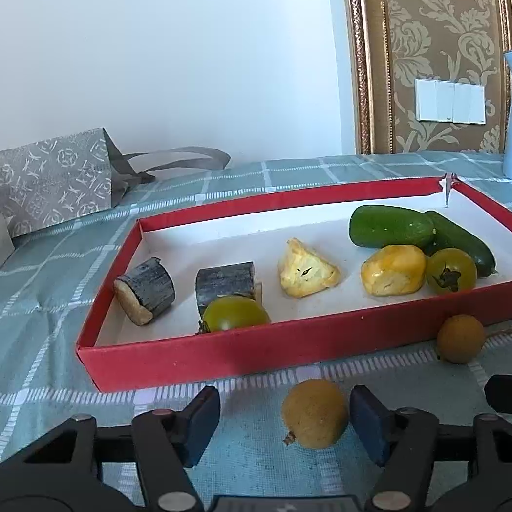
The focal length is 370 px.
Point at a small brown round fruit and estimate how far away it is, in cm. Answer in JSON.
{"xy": [314, 414], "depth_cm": 13.7}
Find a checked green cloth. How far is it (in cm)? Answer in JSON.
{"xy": [45, 402], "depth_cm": 17.9}
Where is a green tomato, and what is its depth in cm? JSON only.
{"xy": [235, 314], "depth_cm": 18.4}
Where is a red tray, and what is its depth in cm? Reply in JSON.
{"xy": [338, 333], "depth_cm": 18.1}
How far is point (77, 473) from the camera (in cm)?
6.2
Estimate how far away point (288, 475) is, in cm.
14.2
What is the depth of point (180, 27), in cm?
55.6
